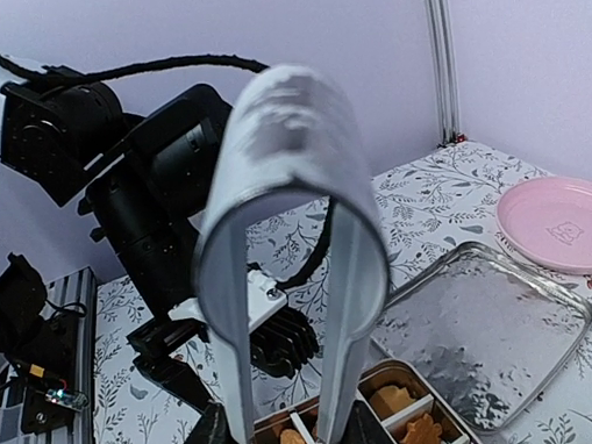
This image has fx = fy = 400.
From the look of it, point [61, 407] is 341 millimetres from the camera.
The depth at point [577, 1] is 386 millimetres.
Point [490, 265] and point [0, 402] sit about 615 millimetres from each other.
